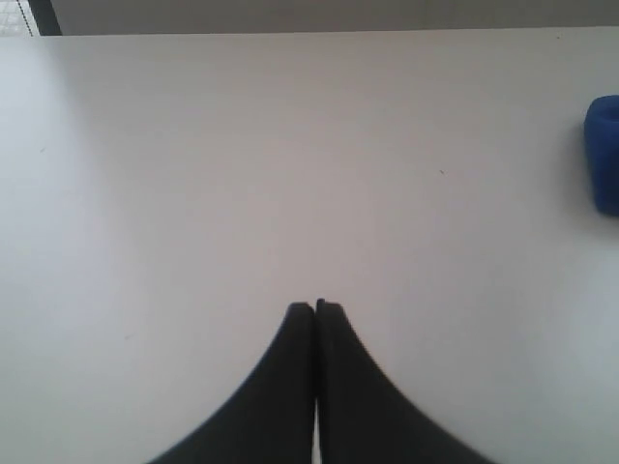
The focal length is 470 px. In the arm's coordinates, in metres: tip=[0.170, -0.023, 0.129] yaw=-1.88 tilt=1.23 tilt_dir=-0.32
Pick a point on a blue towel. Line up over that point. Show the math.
Blue towel: at (604, 152)
Going straight down, the gripper lands: below the image
Error right in the image ≈ 0.233 m
Error up in the image ≈ 0.246 m
Image right, in the arm's axes = (cos(yaw), sin(yaw)) = (cos(-1.88), sin(-1.88)) = (-0.304, -0.953)
Image up, in the arm's axes = (-sin(yaw), cos(yaw)) = (0.953, -0.304)
Move = error right * image right + error up * image up = 0.233 * (-0.304, -0.953) + 0.246 * (0.953, -0.304) = (0.164, -0.297) m
New position = tip + move = (0.170, -0.023) + (0.164, -0.297) = (0.334, -0.320) m
Length of the move = sqrt(0.164^2 + (-0.297)^2) = 0.339 m
Lined up before the move (within 0.02 m)? 0.339 >= 0.02, so no
